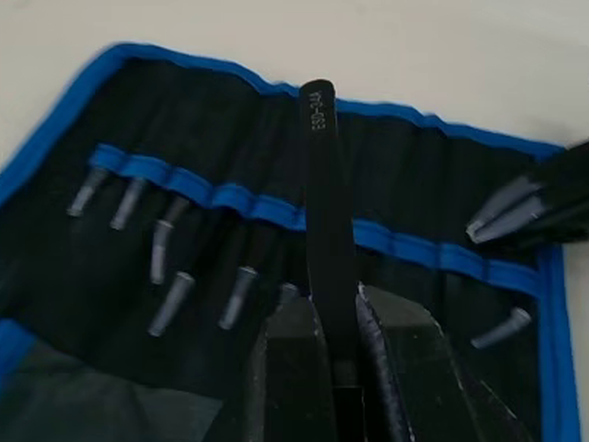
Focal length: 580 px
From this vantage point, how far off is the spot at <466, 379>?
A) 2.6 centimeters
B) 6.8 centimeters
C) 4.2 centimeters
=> B) 6.8 centimeters
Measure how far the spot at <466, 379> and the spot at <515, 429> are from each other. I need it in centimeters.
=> 0.8 centimeters
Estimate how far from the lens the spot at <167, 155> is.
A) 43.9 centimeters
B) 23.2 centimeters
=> B) 23.2 centimeters
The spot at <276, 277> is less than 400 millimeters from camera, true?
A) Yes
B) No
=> A) Yes
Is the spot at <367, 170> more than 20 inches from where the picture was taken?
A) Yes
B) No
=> B) No
